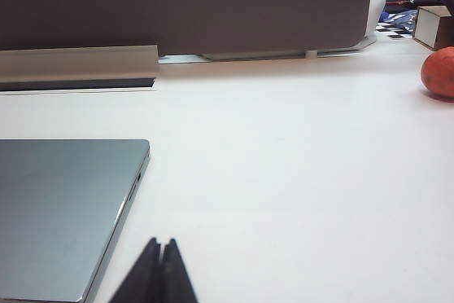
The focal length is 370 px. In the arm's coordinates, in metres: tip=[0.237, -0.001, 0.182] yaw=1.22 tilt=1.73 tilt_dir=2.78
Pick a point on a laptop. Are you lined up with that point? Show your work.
Laptop: at (32, 212)
Where the gripper would land if lowered vertically: below the image
Gap right in the image: about -0.158 m
Gap up in the image: about 0.210 m
Image right, in the arm's axes = (cos(yaw), sin(yaw)) = (cos(1.22), sin(1.22)) = (0.344, 0.939)
Image up, in the arm's axes = (-sin(yaw), cos(yaw)) = (-0.939, 0.344)
Move = gap right * image right + gap up * image up = -0.158 * (0.344, 0.939) + 0.210 * (-0.939, 0.344) = (-0.252, -0.076) m
Goal = tip + move = (0.237, -0.001) + (-0.252, -0.076) = (-0.015, -0.077) m
Distance to move = sqrt((-0.252)^2 + (-0.076)^2) = 0.263 m
Lined up (within 0.02 m)? 0.263 >= 0.02, so no
